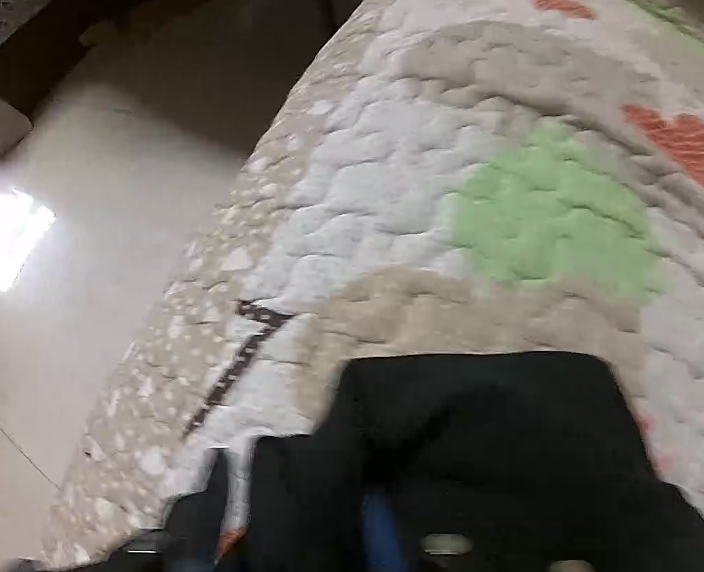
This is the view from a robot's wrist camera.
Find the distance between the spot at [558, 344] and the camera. About 14.3 centimetres.
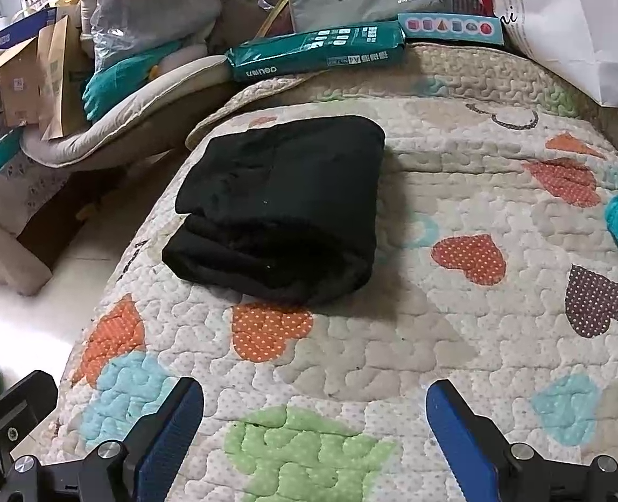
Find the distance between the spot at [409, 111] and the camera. About 45.1 centimetres.
